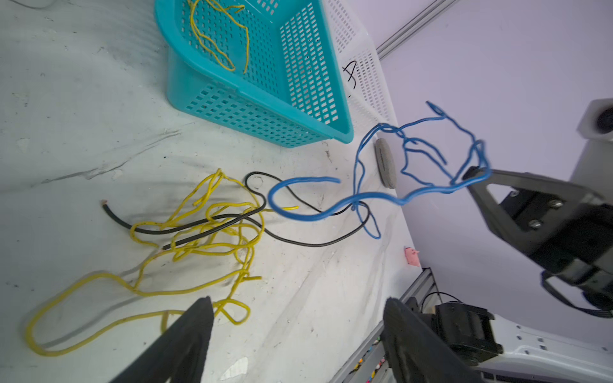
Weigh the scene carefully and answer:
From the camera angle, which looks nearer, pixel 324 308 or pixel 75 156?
pixel 75 156

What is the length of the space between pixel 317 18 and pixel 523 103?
58.3cm

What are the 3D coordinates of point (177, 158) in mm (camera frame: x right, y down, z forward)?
(-134, -30, 233)

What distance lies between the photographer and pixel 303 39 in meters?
0.408

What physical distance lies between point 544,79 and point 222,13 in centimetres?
76.0

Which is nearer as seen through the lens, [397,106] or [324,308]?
[324,308]

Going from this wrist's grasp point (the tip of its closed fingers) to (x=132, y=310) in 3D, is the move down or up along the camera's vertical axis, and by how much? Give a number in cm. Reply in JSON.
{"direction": "down", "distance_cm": 4.0}

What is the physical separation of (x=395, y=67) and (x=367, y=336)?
0.790 metres

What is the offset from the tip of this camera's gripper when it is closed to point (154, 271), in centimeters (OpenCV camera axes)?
(-12.8, 1.7, 9.5)

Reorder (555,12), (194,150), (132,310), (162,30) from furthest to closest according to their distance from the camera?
1. (555,12)
2. (194,150)
3. (132,310)
4. (162,30)

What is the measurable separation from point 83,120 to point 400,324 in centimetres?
26.9

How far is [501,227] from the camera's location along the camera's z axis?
0.637ft

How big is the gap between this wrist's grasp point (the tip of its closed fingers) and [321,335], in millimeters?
249

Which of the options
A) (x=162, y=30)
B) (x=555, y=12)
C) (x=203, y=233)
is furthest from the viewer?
(x=555, y=12)

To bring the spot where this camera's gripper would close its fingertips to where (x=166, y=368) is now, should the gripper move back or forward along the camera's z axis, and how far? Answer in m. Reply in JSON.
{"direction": "back", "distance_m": 0.030}

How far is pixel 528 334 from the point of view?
0.352 m

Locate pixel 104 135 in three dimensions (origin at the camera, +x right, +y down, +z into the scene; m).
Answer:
(-0.177, -0.044, 0.193)

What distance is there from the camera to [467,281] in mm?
645

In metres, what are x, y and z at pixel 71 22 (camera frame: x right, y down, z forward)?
(-0.215, -0.146, 0.202)

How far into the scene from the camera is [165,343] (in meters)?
0.069

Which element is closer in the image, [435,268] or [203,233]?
[203,233]

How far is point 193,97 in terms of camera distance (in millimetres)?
219

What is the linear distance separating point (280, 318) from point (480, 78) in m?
0.785

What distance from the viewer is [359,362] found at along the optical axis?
1.119ft

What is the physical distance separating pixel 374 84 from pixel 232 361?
65.0 centimetres

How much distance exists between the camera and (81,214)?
0.168 m

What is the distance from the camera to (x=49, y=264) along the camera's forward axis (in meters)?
0.149
